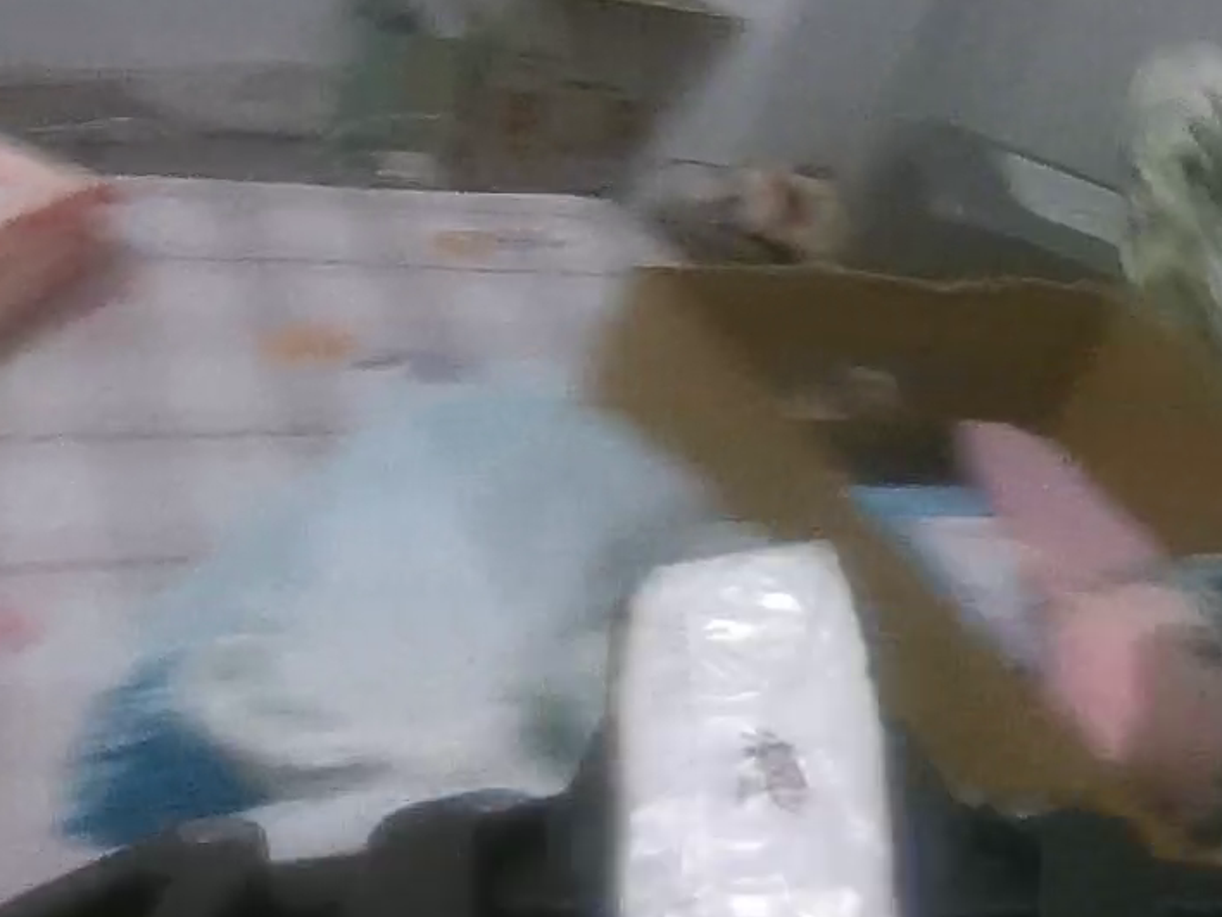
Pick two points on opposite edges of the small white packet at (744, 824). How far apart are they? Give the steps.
Actual size ≈ 2.1 cm
Edge pixels: (618, 830), (890, 818)
Size in pixels = √((890 − 618)² + (830 − 818)²) = 272 px
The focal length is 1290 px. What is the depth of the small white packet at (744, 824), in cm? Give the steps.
Depth = focal length × actual size ÷ size in pixels = 1290 × 2.1 ÷ 272 = 10.0 cm
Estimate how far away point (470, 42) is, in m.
1.725
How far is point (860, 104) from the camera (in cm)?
180.3
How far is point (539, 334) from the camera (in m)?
0.597
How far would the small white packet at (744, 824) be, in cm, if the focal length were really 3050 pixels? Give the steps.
Depth = focal length × actual size ÷ size in pixels = 3050 × 2.1 ÷ 272 = 23.5 cm
